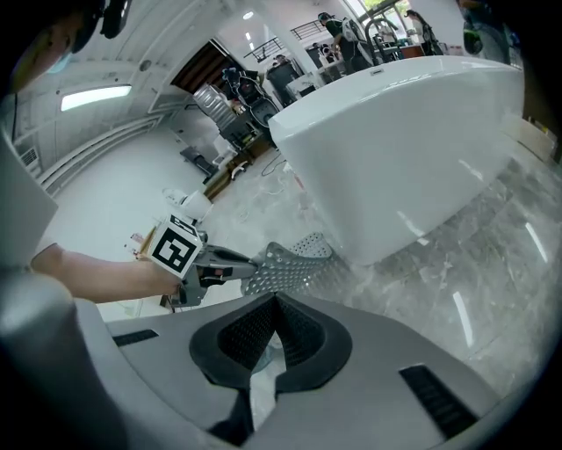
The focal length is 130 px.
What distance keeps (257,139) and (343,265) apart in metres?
2.693

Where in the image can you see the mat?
(294,261)

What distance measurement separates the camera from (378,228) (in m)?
0.329

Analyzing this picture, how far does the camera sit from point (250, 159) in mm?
2641

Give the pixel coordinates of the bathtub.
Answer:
(404, 140)

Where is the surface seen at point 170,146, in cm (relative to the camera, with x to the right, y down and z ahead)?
(-288.8, -212.5, 264.0)

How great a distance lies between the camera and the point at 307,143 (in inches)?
7.15

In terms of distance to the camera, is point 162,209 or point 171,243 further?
point 162,209

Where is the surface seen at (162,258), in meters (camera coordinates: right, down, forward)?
(-0.171, 0.048, 0.154)

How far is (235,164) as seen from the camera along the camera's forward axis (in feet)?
8.899

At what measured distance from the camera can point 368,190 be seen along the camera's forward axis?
237mm

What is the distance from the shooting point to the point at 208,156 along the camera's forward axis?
12.053 ft

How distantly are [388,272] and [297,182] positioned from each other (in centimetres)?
99.9

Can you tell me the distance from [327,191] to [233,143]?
270.1 cm

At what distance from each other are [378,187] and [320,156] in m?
0.146

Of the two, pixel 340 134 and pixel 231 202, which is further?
pixel 231 202

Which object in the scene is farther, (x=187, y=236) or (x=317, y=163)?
(x=317, y=163)

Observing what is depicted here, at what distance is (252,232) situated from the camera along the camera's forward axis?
1157 millimetres

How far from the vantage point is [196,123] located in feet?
10.945
